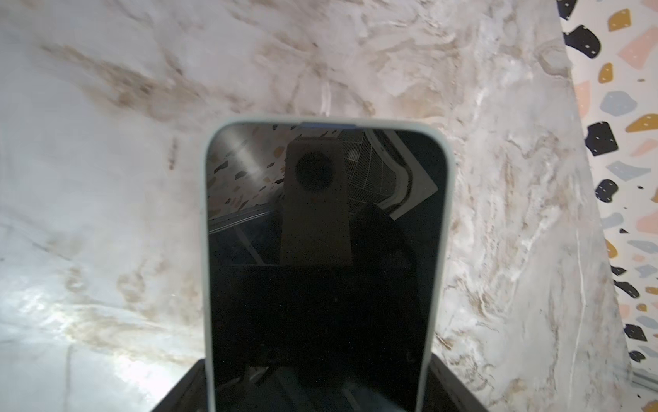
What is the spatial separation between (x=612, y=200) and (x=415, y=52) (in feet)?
1.675

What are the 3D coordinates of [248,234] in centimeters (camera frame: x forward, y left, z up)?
(7.6, 2.5, -0.8)

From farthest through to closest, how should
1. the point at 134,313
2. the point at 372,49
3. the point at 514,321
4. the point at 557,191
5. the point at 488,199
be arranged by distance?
1. the point at 557,191
2. the point at 514,321
3. the point at 488,199
4. the point at 372,49
5. the point at 134,313

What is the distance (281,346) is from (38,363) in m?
0.141

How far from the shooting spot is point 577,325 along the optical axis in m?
0.470

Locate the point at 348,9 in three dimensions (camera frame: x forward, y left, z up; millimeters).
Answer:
(204, -14, 134)

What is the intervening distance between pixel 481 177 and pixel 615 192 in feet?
1.229

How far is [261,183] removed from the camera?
7.5cm

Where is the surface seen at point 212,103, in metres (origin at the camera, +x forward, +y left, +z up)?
(0.157, 0.071, 0.057)

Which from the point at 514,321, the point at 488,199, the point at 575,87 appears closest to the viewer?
the point at 488,199

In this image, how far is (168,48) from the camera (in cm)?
14.5

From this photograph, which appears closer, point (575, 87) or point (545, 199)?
point (545, 199)

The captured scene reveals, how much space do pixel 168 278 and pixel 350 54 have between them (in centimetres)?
19.3

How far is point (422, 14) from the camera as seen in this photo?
243 mm

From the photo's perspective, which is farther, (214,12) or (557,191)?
(557,191)

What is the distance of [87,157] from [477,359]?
410mm

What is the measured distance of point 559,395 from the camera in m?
0.453

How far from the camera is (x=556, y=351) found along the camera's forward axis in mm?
434

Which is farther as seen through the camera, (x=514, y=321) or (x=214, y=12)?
(x=514, y=321)

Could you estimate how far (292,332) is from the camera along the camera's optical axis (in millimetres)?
80

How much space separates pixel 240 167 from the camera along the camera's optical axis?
73mm

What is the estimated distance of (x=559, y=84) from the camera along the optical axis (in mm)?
376

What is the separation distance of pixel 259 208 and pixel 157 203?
0.103 meters
